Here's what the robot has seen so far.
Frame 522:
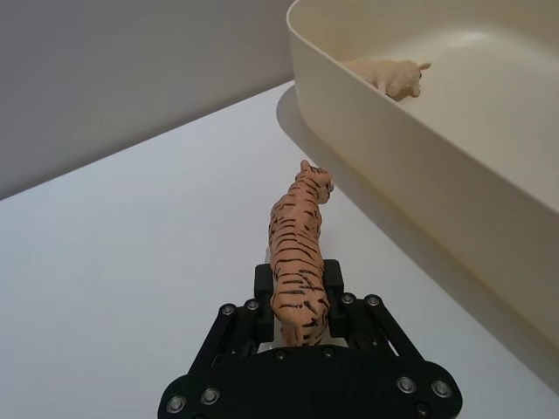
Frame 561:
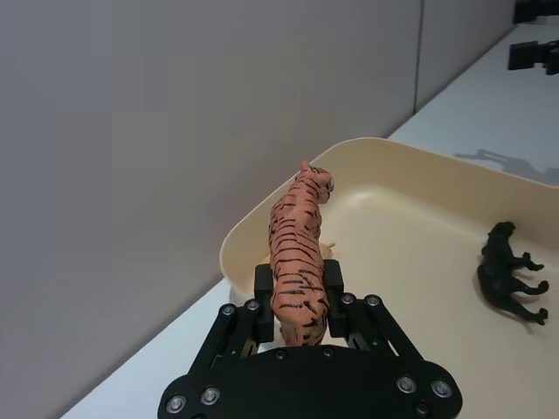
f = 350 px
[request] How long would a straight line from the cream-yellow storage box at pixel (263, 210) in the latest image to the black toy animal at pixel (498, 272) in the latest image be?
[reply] 0.223 metres.
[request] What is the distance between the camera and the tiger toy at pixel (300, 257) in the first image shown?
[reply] 0.156 metres.
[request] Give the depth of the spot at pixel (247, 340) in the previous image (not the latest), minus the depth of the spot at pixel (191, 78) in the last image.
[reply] -0.123 metres.
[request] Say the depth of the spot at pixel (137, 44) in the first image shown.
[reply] 0.222 metres.
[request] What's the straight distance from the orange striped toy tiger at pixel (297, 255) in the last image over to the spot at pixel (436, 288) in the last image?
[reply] 0.234 metres.
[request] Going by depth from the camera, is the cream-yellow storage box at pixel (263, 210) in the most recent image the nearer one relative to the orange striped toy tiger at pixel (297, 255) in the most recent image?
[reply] No.
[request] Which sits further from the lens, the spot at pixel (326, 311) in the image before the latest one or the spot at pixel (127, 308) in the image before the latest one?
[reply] The spot at pixel (127, 308) in the image before the latest one.
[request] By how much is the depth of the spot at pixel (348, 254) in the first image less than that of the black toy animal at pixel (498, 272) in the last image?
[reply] 0.100 metres.
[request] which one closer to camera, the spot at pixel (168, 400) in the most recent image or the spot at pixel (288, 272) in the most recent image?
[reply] The spot at pixel (168, 400) in the most recent image.
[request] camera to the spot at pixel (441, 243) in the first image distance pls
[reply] 0.193 metres.
